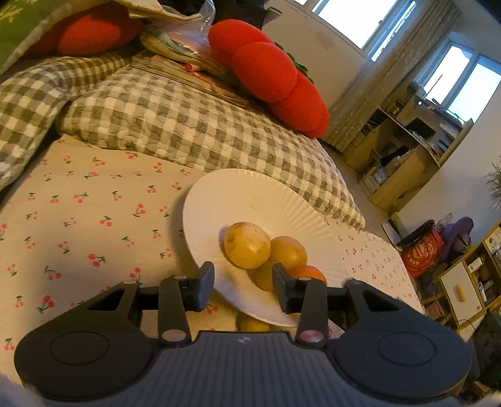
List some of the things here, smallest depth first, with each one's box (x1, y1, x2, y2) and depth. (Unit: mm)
yellow round fruit: [236, 312, 270, 332]; 201 mm
orange fruit: [287, 265, 327, 285]; 215 mm
yellow round fruit: [255, 260, 274, 291]; 222 mm
yellow round fruit: [223, 222, 271, 269]; 222 mm
yellow round fruit: [269, 236, 307, 271]; 238 mm
checkered cushion: [58, 66, 365, 228]; 261 mm
white paper plate: [183, 169, 345, 326]; 274 mm
red plush pillow: [208, 20, 329, 137]; 356 mm
clear plastic bag: [142, 0, 215, 58]; 408 mm
red bag: [401, 226, 444, 278]; 1294 mm
wooden desk: [344, 108, 441, 211]; 1533 mm

